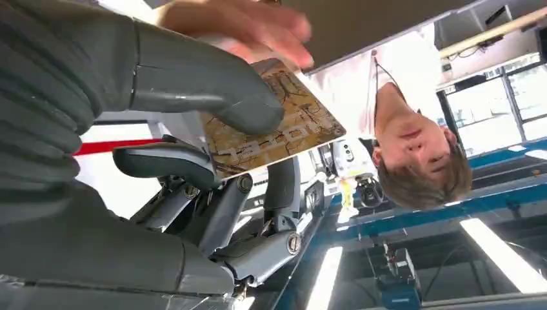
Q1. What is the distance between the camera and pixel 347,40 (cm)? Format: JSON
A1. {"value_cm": 25.5}

